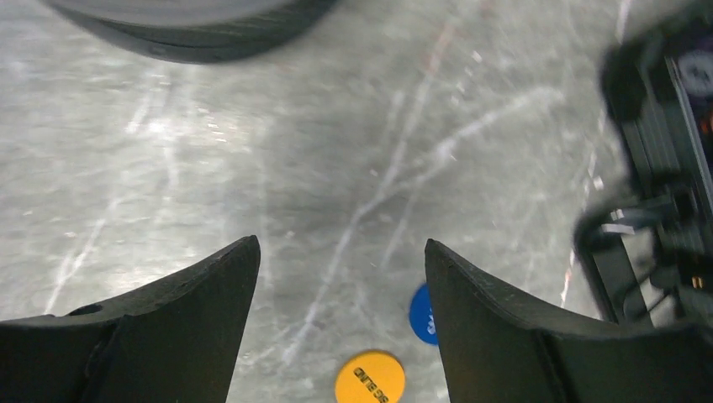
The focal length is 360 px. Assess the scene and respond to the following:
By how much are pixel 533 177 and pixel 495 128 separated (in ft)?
0.145

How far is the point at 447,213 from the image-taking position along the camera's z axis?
23.5 centimetres

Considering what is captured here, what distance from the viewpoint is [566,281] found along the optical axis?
0.263 metres

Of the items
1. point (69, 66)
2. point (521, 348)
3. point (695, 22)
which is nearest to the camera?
point (521, 348)

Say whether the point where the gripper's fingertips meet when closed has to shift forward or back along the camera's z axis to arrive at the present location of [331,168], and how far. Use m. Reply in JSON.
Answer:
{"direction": "forward", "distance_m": 0.065}

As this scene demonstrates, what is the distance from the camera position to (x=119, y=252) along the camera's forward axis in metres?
0.198

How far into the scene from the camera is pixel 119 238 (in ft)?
0.646

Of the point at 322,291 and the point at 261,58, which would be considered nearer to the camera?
the point at 261,58

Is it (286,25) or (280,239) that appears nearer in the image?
(286,25)

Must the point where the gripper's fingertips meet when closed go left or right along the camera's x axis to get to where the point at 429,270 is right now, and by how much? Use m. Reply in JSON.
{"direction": "right", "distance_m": 0.035}

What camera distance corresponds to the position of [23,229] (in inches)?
7.35

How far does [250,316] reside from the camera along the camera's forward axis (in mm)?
219

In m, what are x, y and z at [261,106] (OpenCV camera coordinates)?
(-0.052, -0.054, 0.201)

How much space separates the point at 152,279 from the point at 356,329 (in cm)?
12.5

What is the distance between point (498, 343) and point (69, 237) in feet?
0.712

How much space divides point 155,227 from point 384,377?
0.171 metres

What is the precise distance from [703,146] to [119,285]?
1.106ft

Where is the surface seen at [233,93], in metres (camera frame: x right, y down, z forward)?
(-0.067, -0.060, 0.197)

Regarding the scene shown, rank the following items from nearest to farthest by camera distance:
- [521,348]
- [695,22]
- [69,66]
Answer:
[521,348]
[69,66]
[695,22]

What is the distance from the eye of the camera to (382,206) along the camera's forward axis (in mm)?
225

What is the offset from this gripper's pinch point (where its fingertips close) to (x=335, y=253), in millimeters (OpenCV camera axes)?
(-6, 13, 74)

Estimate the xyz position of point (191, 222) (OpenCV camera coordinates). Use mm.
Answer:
(-92, 10, 203)

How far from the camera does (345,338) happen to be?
0.768 feet

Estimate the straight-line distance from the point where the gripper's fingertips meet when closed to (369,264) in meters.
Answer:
0.084

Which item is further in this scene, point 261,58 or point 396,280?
point 396,280

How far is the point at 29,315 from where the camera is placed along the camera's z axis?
19.4cm

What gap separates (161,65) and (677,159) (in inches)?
11.76
